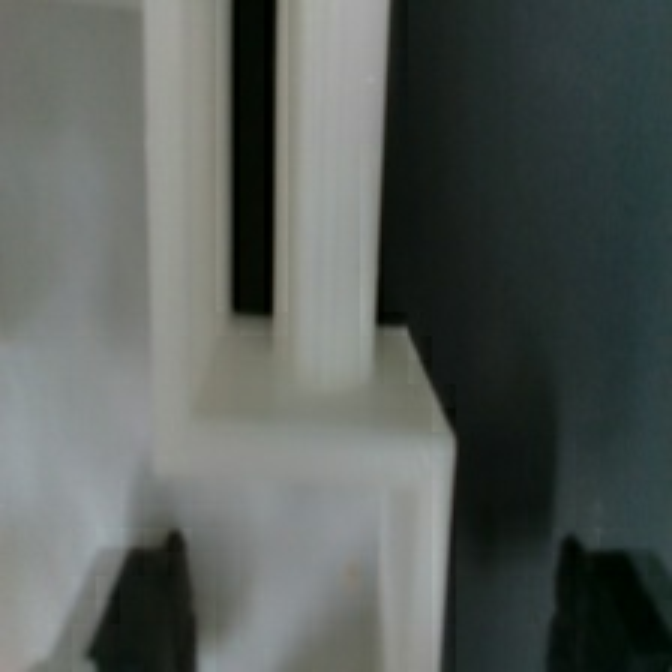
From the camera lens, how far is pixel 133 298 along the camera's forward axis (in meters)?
0.079

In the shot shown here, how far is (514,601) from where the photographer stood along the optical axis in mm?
95

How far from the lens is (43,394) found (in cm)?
8.0

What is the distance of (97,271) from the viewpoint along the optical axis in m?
0.078

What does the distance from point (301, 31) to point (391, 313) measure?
1.32 inches

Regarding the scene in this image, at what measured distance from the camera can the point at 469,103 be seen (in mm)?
80

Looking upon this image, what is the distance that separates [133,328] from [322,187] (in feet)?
0.126

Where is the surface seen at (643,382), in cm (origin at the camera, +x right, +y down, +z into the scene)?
(5.7, 0.6, 9.0)

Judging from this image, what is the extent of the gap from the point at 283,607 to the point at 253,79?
5.4 cm

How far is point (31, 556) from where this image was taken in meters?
0.085

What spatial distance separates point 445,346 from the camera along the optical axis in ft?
0.281

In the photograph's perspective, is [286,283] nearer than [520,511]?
Yes

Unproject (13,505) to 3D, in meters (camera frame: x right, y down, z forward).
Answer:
(-0.057, 0.017, 0.083)

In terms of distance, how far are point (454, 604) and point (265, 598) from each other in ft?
0.120

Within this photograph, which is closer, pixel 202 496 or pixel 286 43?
pixel 286 43

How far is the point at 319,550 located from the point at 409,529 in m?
0.030

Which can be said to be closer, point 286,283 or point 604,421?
point 286,283

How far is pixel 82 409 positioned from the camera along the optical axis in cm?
8.1

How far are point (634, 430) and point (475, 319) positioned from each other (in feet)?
0.113

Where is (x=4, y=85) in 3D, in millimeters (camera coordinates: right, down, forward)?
(-52, -21, 73)

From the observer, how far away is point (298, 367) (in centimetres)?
6.4
